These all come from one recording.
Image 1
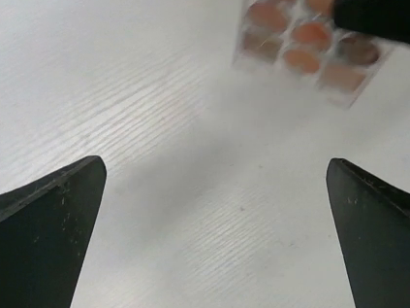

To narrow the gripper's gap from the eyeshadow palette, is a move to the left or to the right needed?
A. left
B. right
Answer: B. right
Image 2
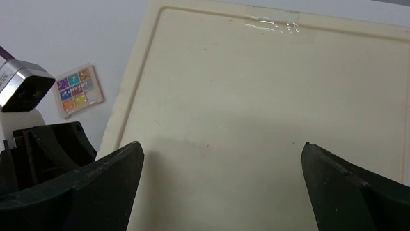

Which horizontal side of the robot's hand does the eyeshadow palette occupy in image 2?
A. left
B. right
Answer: A. left
